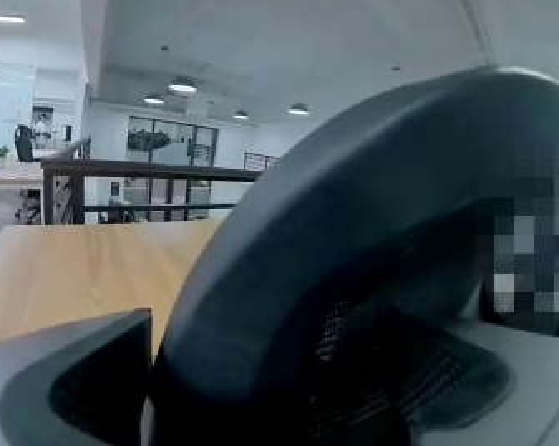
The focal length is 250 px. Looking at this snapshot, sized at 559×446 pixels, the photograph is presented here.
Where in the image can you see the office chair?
(25,140)

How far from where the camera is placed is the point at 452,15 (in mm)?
2409

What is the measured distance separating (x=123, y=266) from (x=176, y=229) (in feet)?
1.36

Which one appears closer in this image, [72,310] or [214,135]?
[72,310]

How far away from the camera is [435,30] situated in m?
2.90

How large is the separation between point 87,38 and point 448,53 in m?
5.54

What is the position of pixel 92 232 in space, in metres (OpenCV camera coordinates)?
(-0.760, 0.058, 0.870)

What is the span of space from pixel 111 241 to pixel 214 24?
14.960 ft

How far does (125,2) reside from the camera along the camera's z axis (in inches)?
104.90

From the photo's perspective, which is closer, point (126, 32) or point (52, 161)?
point (52, 161)

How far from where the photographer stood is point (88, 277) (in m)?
0.60

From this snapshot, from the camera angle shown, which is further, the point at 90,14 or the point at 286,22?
the point at 286,22

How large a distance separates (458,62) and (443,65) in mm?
344

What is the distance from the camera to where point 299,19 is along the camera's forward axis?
3299 millimetres

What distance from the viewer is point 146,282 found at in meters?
0.66

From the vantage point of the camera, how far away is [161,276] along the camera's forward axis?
2.327 feet

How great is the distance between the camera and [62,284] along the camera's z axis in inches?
21.02

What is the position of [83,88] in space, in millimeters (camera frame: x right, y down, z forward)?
(-3782, -2513, 3579)
